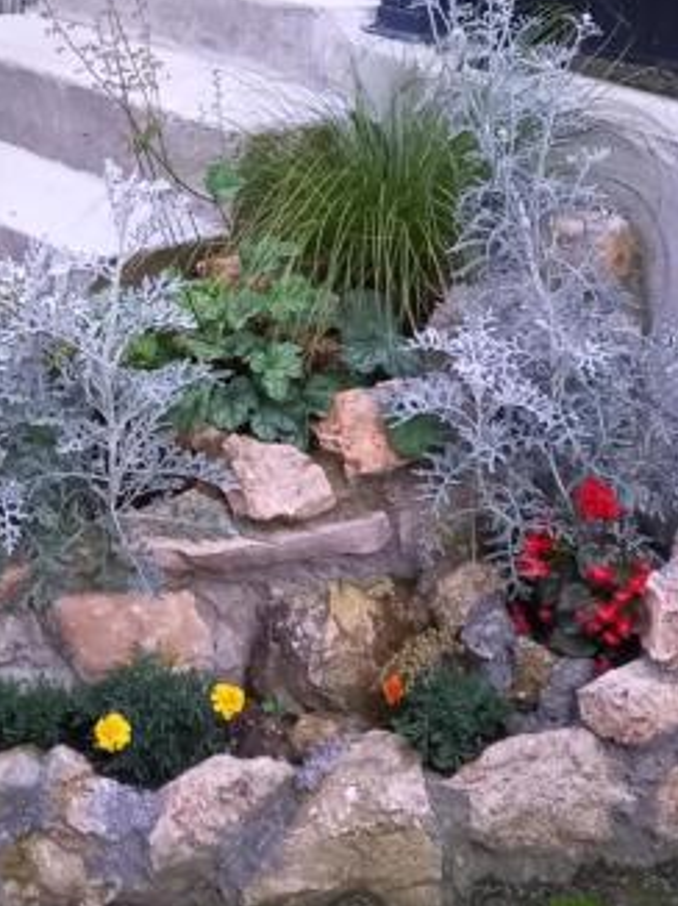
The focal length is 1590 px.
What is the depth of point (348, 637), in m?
2.920
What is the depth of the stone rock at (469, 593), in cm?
293.0
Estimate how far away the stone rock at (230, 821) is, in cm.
254.3
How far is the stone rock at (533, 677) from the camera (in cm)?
281.6
